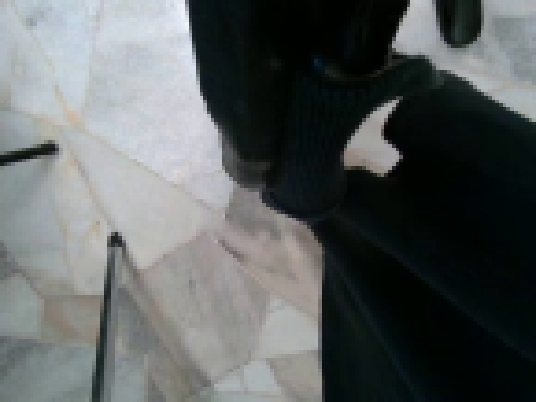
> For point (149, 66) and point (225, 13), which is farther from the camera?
Point (149, 66)
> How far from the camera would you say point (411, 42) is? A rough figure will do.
587 mm
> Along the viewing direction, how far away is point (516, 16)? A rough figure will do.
571 mm
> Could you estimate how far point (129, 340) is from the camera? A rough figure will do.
774 mm
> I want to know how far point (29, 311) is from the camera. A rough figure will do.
769 mm
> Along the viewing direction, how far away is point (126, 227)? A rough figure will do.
701 mm
